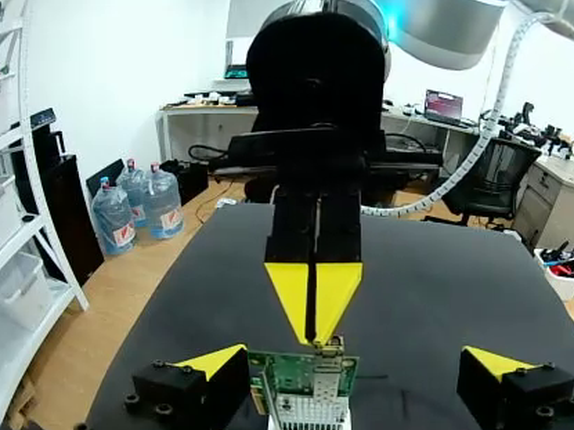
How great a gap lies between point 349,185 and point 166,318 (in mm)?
317

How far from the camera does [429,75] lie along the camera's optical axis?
2.371 metres

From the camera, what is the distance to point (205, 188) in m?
2.622

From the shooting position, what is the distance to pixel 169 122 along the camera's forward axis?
105.59 inches

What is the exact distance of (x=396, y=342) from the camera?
31.3cm

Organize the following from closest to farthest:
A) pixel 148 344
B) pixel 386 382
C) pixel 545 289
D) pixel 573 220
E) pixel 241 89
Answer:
pixel 386 382
pixel 148 344
pixel 545 289
pixel 573 220
pixel 241 89

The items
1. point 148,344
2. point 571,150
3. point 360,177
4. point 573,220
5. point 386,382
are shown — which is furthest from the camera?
point 571,150

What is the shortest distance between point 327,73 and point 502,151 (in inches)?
71.26

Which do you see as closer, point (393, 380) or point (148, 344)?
point (393, 380)

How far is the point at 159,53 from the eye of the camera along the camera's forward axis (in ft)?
7.285

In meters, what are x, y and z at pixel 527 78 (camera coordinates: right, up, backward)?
(2.300, 1.518, -1.962)

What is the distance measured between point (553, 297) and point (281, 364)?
0.508 m

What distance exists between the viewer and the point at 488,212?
1.439m

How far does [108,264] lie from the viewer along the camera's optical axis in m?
1.644

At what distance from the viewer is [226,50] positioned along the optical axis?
9.990 feet

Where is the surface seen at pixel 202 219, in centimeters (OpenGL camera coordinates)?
(-64.2, -2.1, -214.5)

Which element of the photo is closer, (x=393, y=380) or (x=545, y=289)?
(x=393, y=380)

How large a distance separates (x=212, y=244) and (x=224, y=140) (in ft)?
9.633

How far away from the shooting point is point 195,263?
1.508ft

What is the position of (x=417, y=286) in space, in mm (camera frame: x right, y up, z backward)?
(194, -108, -399)

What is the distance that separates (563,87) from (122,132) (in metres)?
4.237

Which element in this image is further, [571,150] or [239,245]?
[571,150]

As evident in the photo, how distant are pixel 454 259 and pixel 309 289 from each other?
0.423 m
